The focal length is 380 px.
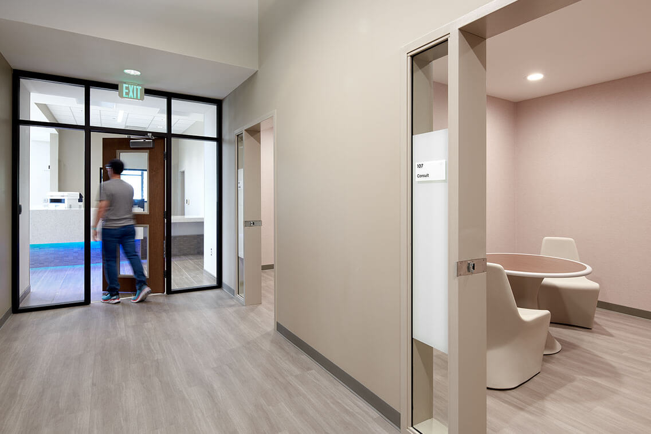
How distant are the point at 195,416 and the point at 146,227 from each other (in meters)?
3.32

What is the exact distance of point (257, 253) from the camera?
4438mm

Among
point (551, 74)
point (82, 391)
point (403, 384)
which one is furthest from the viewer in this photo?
point (551, 74)

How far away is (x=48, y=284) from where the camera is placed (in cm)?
505

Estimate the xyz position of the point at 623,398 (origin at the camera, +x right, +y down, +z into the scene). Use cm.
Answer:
(187, 114, 236)

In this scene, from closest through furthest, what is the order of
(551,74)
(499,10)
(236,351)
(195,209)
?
(499,10), (236,351), (551,74), (195,209)

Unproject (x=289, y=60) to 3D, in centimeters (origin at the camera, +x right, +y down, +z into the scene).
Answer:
(-31, -135, 324)

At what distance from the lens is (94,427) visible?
202cm

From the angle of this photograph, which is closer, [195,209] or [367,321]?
[367,321]

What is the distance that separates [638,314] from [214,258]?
5.29 metres

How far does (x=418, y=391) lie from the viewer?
195 centimetres

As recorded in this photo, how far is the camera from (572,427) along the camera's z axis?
2059mm

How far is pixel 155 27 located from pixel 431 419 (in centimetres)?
384

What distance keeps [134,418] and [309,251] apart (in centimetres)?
155

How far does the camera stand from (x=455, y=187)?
5.45 ft

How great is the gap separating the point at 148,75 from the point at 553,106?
4977mm

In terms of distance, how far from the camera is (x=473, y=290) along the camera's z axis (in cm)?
177

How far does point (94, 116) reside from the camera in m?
7.95

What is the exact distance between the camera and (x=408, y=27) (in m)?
1.94

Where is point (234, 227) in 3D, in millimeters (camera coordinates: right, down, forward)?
(-1153, 137, 4734)

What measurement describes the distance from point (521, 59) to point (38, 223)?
275 inches

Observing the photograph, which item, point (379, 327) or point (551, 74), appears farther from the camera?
point (551, 74)

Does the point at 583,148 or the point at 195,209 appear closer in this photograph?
the point at 583,148
